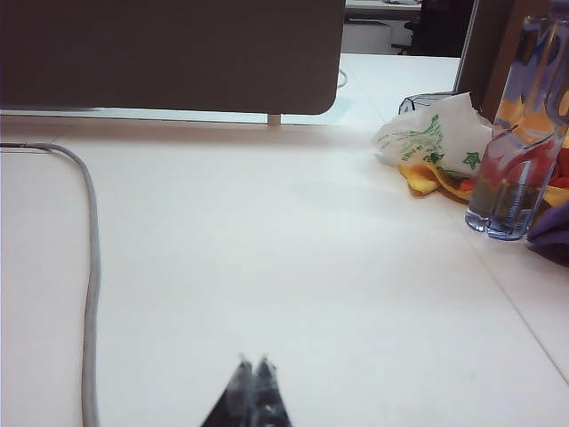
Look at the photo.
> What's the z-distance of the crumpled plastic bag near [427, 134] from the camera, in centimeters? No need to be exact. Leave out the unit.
48
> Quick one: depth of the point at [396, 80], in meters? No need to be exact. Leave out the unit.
1.01
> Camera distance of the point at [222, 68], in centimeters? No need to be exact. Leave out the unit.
62
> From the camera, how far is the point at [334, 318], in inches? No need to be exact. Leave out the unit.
12
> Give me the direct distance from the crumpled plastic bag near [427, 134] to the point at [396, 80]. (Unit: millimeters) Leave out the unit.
588
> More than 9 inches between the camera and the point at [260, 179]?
Yes.
